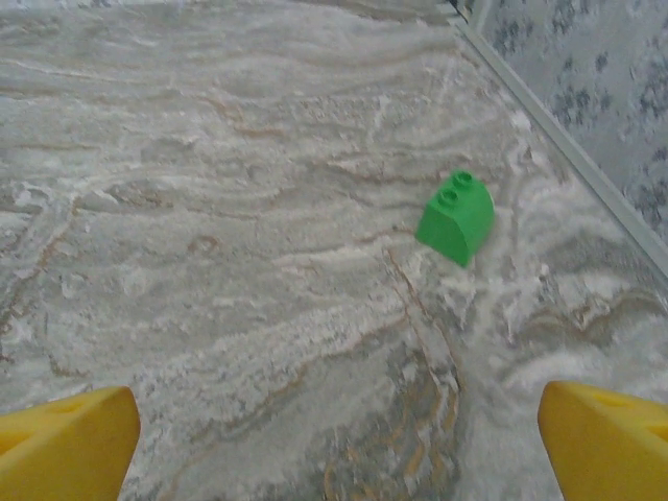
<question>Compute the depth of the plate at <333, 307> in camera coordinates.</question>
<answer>I can't find the plate in this picture.</answer>
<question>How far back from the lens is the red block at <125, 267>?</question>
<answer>No red block in view, so I can't say.</answer>
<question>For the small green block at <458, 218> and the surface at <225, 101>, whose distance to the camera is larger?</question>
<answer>The surface at <225, 101>.</answer>
